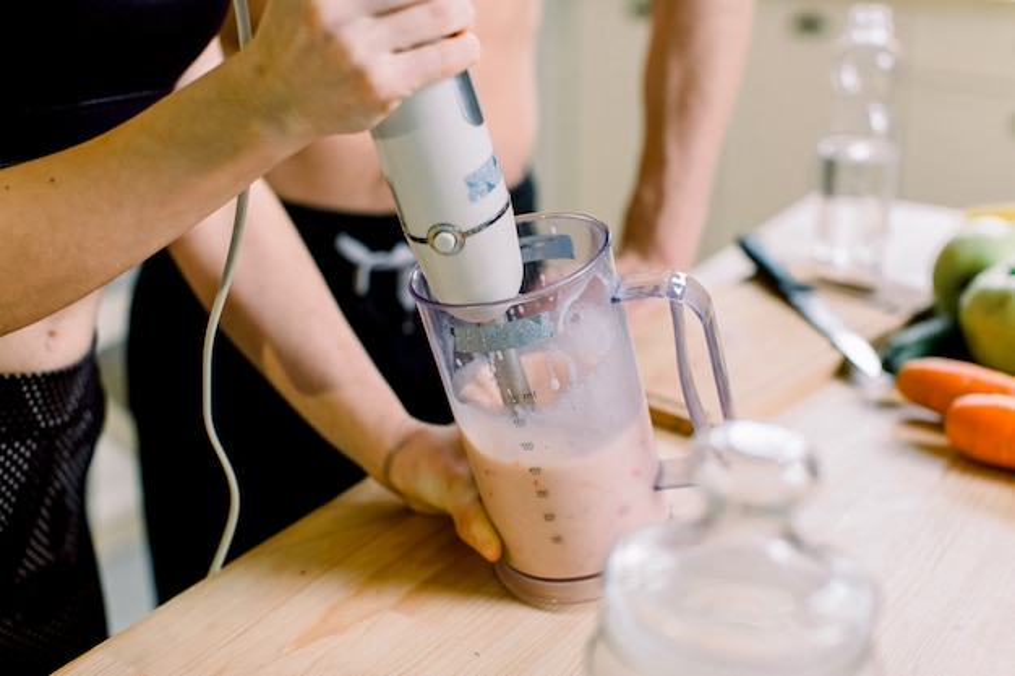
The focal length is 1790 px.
Question: how long the plastic measuring jug in real life
Answer: ~24 cm

Question: Teleop here, how wide is the kitchen knife so I can set the jaws?
Answer: ~2 cm

Question: Checking: how far is the plastic measuring jug from my camera right now?
Answer: ~108 cm

